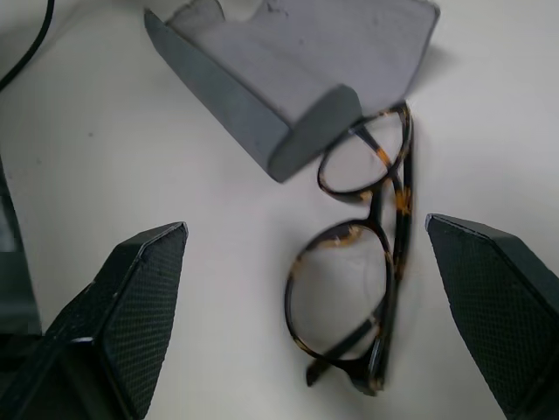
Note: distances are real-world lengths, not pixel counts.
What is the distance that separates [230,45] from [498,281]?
0.827 ft

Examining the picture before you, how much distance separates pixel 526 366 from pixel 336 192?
116 millimetres

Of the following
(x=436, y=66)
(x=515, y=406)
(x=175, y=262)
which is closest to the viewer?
(x=515, y=406)

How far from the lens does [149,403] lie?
7.0 centimetres

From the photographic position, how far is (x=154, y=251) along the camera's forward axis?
76 millimetres

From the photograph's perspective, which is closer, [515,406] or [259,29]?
[515,406]

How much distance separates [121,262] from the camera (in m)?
0.069

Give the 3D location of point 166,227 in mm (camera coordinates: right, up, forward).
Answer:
(-29, -5, 92)

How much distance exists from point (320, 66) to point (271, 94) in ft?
0.125

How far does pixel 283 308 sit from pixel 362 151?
3.62 inches

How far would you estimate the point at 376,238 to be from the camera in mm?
157

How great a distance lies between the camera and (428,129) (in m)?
0.182

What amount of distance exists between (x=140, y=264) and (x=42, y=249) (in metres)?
0.165

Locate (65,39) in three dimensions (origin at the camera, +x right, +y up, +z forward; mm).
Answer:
(-196, 158, 319)

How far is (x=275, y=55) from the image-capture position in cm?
24.5

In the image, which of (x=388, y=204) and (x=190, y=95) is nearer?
(x=388, y=204)

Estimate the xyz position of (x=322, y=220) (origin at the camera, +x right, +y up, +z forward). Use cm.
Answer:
(2.3, -0.5, 16.8)

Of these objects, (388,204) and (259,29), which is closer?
(388,204)

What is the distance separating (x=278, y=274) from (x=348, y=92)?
0.092 metres

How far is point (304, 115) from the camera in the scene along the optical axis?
6.37 inches

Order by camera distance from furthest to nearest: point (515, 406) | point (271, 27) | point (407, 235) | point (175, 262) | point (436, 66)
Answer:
1. point (271, 27)
2. point (436, 66)
3. point (407, 235)
4. point (175, 262)
5. point (515, 406)

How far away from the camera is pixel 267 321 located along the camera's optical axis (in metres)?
0.146

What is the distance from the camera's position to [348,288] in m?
0.147
